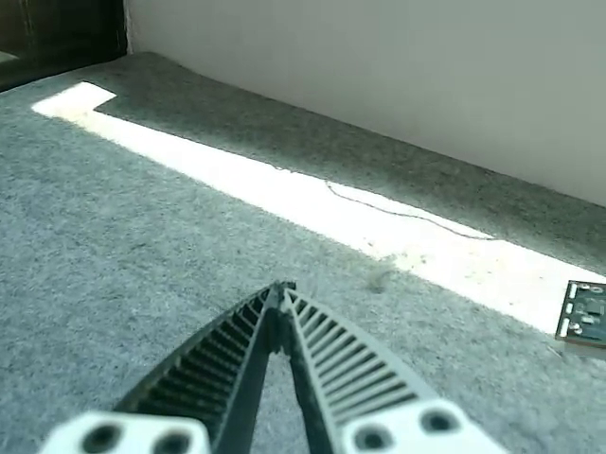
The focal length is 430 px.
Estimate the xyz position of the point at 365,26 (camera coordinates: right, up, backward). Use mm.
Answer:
(63, 202, -432)

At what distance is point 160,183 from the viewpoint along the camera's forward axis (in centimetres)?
35.3

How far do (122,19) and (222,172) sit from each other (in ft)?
1.032

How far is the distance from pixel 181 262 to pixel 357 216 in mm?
147

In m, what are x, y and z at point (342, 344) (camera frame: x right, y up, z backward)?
(0.009, -0.028, -0.100)

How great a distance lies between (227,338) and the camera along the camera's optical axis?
0.106 m

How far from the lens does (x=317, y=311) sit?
114 millimetres

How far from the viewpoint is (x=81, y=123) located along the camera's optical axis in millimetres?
411

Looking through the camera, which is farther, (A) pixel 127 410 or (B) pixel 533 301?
(B) pixel 533 301

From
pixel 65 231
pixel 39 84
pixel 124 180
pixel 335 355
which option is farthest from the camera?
pixel 39 84

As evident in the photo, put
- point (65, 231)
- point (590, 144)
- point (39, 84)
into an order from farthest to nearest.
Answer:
1. point (39, 84)
2. point (590, 144)
3. point (65, 231)

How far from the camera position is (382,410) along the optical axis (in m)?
0.079

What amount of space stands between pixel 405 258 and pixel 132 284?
0.629 feet

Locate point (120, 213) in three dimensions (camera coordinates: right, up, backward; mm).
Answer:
(-136, 10, -319)

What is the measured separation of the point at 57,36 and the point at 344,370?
1.954 ft

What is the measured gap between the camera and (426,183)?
0.409 m

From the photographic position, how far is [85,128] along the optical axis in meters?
0.406

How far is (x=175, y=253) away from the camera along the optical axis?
29.4cm

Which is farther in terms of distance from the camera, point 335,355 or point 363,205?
point 363,205

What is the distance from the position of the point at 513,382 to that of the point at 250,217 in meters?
0.209

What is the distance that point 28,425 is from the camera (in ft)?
0.645

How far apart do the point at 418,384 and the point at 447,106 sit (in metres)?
0.404
